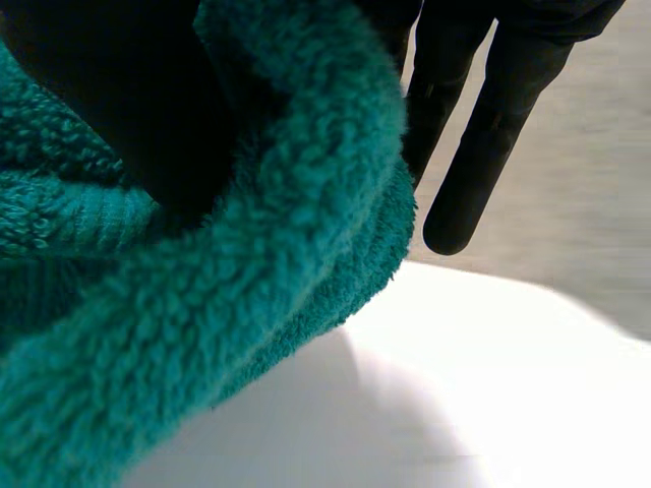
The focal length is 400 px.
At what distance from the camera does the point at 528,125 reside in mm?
510
